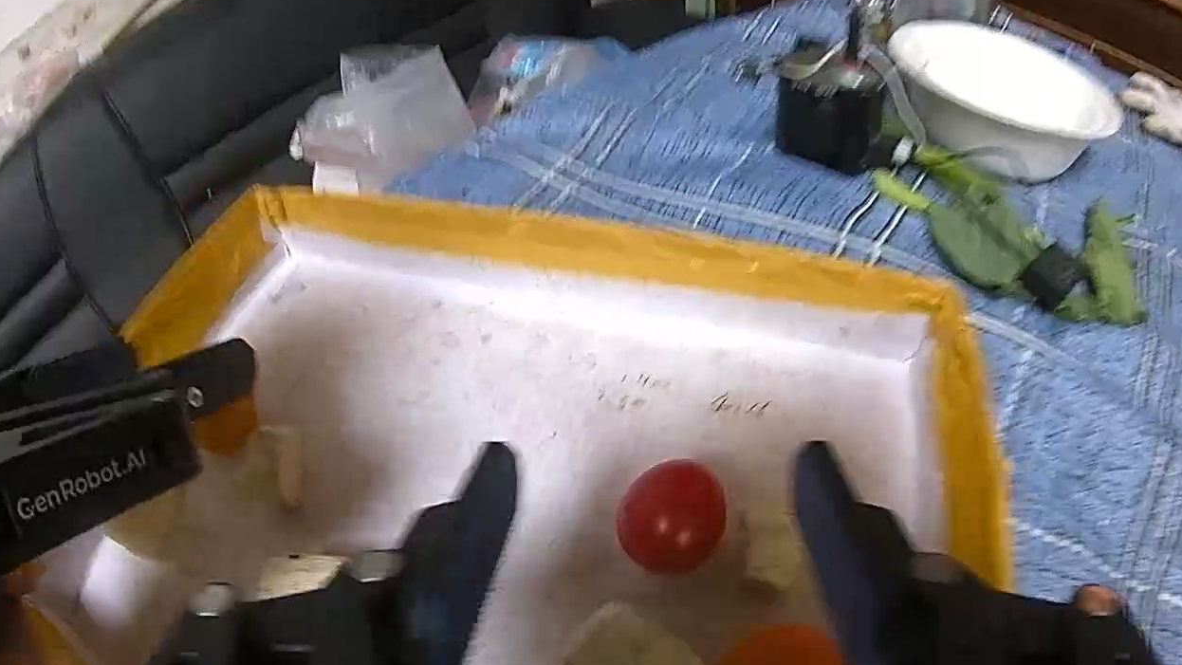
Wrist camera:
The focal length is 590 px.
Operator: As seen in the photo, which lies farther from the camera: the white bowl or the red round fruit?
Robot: The white bowl
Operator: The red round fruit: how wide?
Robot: Approximately 1.1 inches
